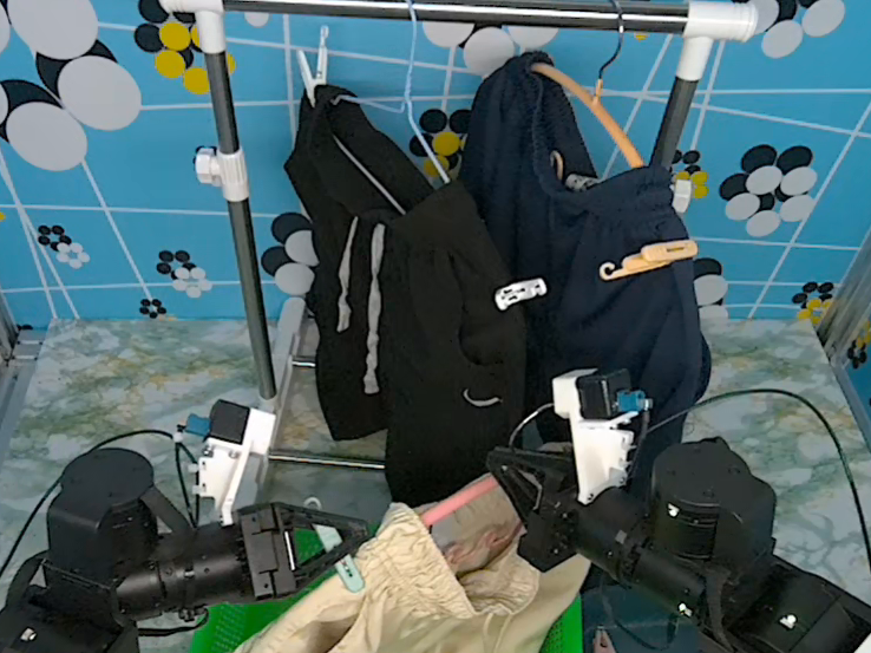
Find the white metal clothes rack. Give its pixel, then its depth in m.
(222, 165), 0.824 m
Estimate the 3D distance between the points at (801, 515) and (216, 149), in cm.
79.2
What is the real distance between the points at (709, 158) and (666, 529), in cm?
67.7
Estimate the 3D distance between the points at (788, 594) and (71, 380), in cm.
93.6
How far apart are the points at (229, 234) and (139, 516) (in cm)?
42.5
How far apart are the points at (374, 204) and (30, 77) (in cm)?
43.5
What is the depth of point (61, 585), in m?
0.550
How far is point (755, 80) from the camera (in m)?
0.970
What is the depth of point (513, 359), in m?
0.748
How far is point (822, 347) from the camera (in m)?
1.222
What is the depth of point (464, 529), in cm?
82.5
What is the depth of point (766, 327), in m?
1.238
